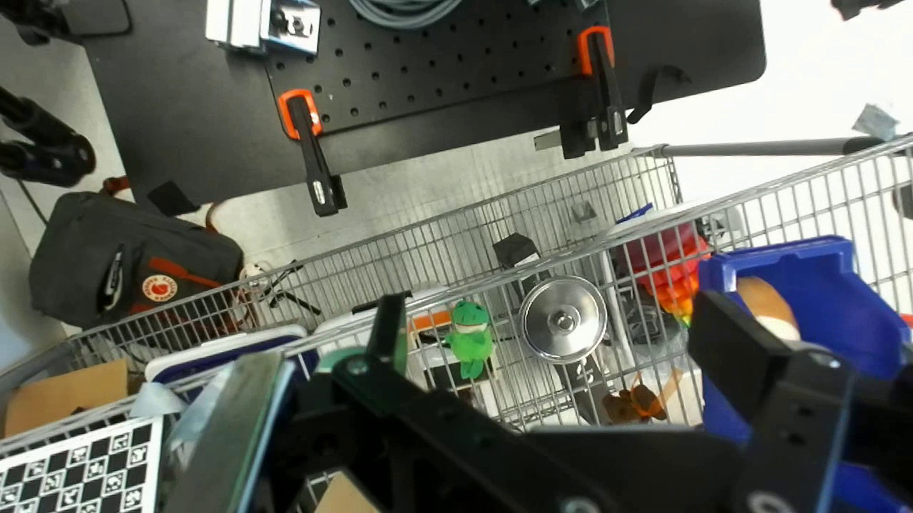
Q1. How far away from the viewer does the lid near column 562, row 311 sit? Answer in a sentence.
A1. It's roughly 0.577 m from the lens.

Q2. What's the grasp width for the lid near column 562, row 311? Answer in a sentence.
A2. It's about 0.099 m across.

